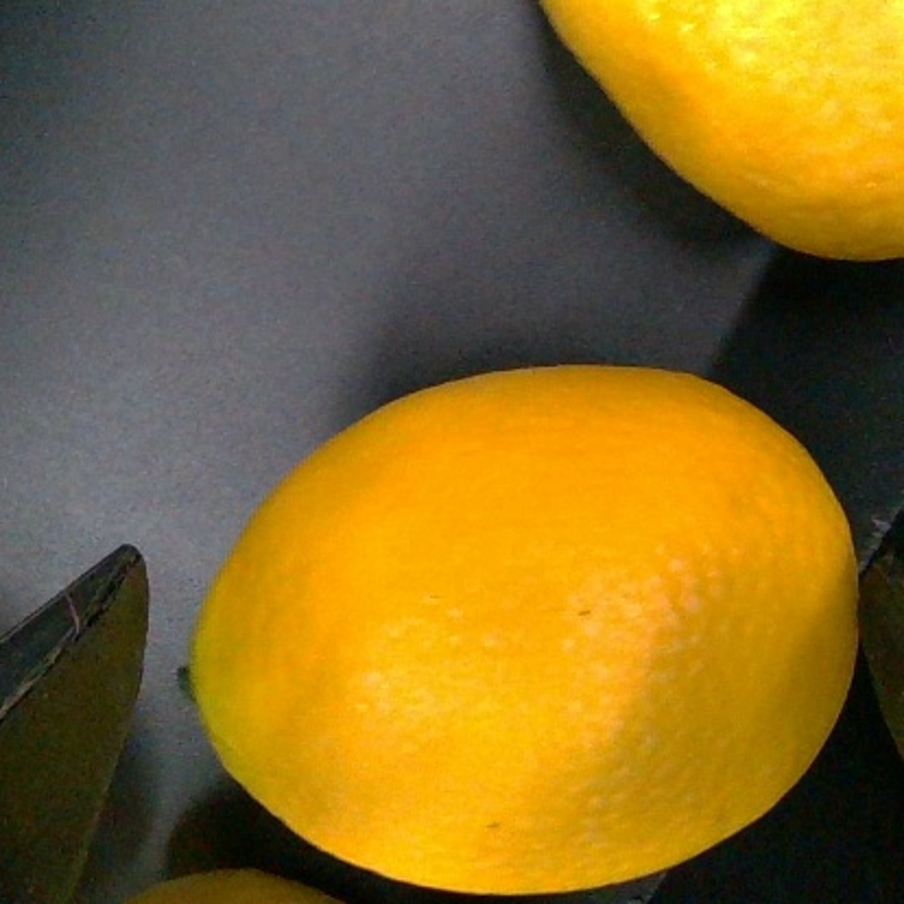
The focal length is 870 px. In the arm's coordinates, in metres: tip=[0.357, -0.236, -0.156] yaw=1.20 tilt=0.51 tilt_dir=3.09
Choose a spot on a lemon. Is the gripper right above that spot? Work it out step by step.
Lemon: pixel (533, 623)
Spot straight below the gripper: (501, 585)
Offset right in the image ≈ 0.004 m
Offset up in the image ≈ 0.000 m
Image right, in the arm's axes = (cos(yaw), sin(yaw)) = (cos(1.20), sin(1.20)) = (0.362, 0.932)
Image up, in the arm's axes = (-sin(yaw), cos(yaw)) = (-0.932, 0.362)
Move = offset right × image right + offset up × image up = 0.004 × (0.362, 0.932) + 0.000 × (-0.932, 0.362) = (0.001, 0.004) m
Goal = tip + move = (0.357, -0.236) + (0.001, 0.004) = (0.358, -0.232) m
Length of the move = √(0.001² + 0.004²) = 0.004 m
Lined up (within 0.02 m)? 0.004 < 0.02, so yes
